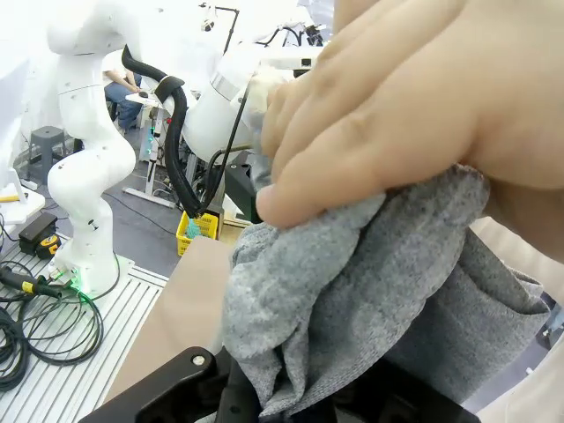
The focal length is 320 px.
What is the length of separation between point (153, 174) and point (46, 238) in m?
1.642

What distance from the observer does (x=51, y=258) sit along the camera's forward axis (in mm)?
772

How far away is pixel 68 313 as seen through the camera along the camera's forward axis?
0.664 metres

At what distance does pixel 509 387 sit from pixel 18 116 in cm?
332.2

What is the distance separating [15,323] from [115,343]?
26.9cm

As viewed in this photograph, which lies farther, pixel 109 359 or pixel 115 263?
pixel 115 263

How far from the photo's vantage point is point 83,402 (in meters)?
0.499

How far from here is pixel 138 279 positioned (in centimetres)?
85.5

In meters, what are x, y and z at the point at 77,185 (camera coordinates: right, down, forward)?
(-0.414, -0.073, 0.558)

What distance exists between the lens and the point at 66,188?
538mm

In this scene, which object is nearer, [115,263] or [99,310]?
[99,310]

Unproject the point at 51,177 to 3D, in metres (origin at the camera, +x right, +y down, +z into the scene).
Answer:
(-0.466, -0.088, 0.527)

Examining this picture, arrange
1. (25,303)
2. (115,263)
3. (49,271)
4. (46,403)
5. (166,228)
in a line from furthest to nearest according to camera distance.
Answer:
1. (166,228)
2. (115,263)
3. (49,271)
4. (25,303)
5. (46,403)

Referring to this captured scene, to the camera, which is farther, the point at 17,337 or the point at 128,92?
the point at 128,92

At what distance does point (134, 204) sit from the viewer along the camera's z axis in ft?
7.755

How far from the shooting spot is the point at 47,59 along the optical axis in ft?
6.382

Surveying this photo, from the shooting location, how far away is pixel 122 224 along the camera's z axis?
2116 millimetres

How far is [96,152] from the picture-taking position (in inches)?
24.19

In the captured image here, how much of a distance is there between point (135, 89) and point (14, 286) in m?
2.139

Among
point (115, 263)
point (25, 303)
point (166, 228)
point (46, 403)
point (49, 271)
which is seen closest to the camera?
point (46, 403)

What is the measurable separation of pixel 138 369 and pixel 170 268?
1.513 metres

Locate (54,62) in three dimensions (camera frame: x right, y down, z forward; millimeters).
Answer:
(-1999, -1398, 2046)

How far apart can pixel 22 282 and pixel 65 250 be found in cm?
15.5
